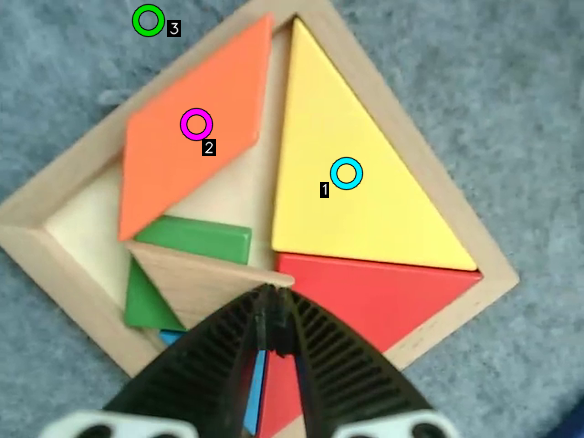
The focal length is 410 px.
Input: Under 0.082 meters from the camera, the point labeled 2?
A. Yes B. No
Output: B
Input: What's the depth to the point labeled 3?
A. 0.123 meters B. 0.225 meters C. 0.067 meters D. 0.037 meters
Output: A
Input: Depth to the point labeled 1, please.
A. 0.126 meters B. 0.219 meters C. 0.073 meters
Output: A
